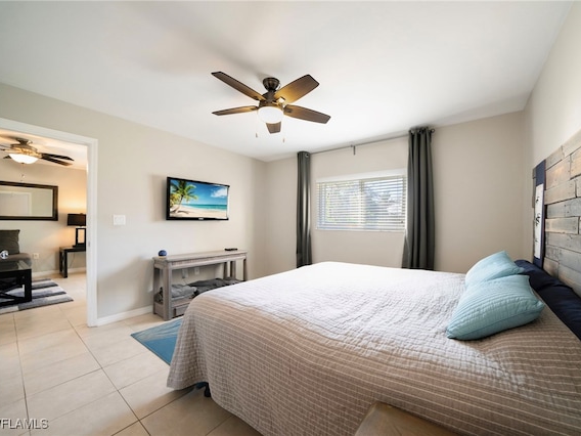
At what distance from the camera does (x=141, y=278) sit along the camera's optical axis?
3290 millimetres

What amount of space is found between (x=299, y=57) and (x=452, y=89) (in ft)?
5.10

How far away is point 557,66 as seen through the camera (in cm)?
153

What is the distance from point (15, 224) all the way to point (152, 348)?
18.0 feet

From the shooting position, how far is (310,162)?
14.2ft

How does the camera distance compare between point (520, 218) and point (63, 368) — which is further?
point (520, 218)

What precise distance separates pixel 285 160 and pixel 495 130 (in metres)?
3.27

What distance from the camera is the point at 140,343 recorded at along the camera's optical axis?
2.51 m

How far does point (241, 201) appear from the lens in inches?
180

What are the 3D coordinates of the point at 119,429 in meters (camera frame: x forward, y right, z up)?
(1.47, -1.01, -1.26)

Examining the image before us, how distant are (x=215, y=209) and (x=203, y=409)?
292 centimetres

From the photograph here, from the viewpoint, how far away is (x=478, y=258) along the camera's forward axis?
2.74 metres

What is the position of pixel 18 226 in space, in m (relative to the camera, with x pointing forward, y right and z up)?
(5.43, -5.78, -0.19)

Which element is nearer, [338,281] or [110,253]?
[338,281]

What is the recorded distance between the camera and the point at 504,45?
63.5 inches

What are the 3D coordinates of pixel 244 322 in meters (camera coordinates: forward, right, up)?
(1.33, -0.25, -0.59)

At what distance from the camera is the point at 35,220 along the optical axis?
5597mm

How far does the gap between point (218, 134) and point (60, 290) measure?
13.2ft

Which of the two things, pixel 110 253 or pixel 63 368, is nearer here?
pixel 63 368

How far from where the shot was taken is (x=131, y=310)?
3193mm

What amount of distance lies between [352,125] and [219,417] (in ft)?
10.6

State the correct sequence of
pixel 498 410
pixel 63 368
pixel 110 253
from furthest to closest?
pixel 110 253 > pixel 63 368 > pixel 498 410

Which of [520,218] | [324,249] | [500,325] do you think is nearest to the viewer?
[500,325]
